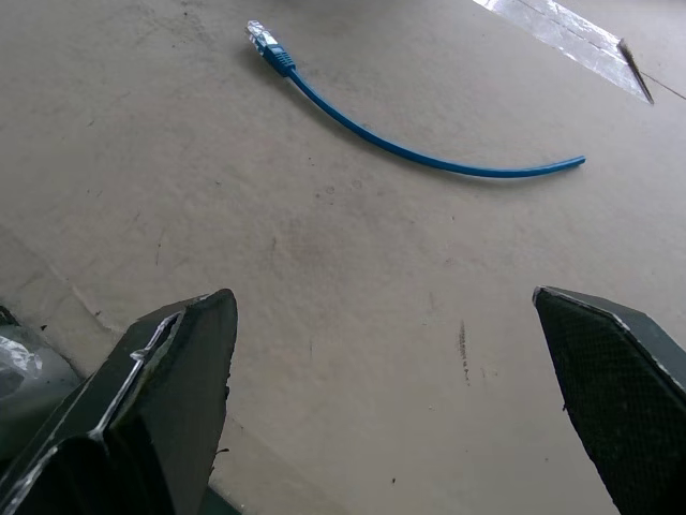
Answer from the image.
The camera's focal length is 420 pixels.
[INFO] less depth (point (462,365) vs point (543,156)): point (462,365)
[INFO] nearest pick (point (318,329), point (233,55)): point (318,329)
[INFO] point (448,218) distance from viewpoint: 19.0 cm
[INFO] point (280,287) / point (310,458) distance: 5.9 cm
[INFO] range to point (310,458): 13.0 cm
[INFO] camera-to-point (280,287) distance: 15.7 cm
